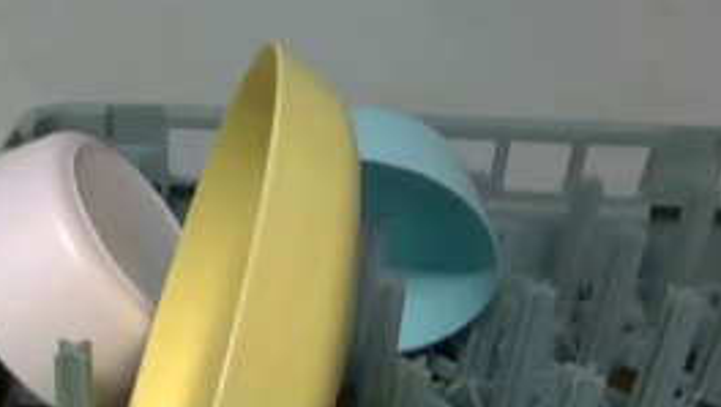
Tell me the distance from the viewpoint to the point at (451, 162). 35.5 cm.
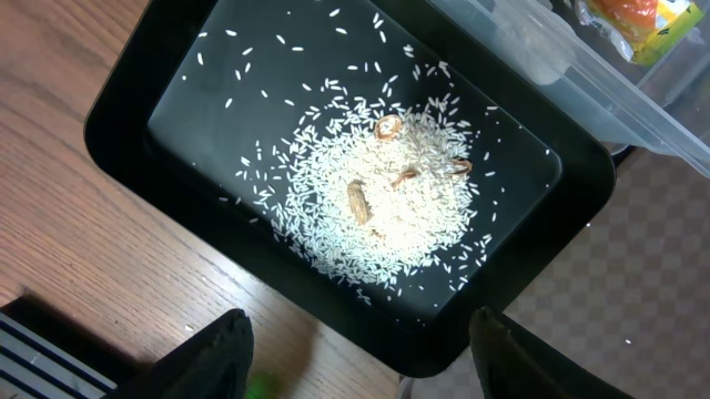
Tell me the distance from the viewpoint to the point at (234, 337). 8.5 cm.
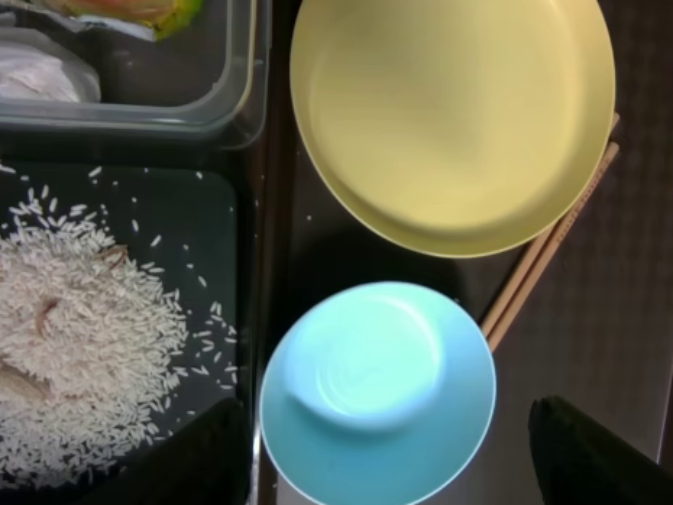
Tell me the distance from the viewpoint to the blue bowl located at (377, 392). 27.5 cm.
